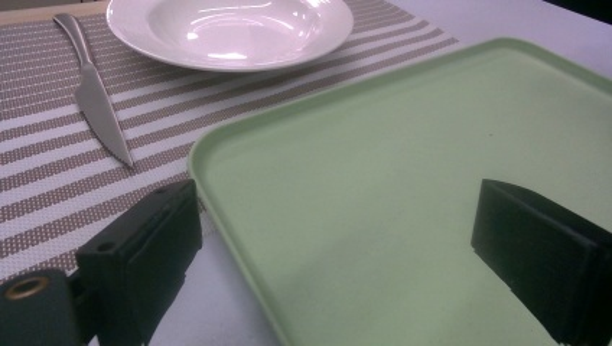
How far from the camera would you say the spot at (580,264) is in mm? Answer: 60
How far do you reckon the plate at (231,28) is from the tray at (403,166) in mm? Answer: 222
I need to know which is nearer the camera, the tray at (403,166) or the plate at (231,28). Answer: tray
